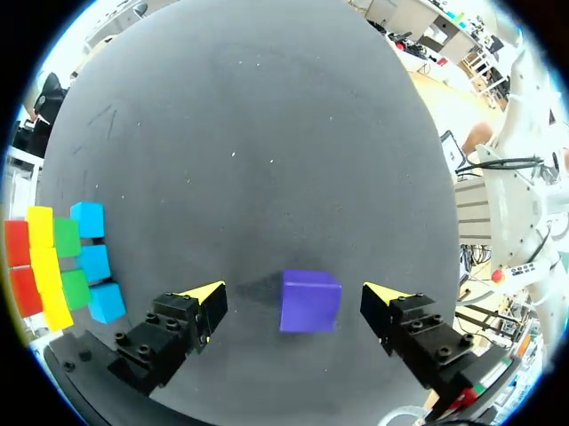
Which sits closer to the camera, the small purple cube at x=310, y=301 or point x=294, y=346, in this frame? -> The small purple cube at x=310, y=301.
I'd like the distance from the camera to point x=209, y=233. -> 114 millimetres.
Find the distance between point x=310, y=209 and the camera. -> 120 millimetres.
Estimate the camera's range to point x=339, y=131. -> 126 millimetres.
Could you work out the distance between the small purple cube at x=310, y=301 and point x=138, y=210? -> 140 millimetres.
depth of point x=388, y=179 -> 127 millimetres.
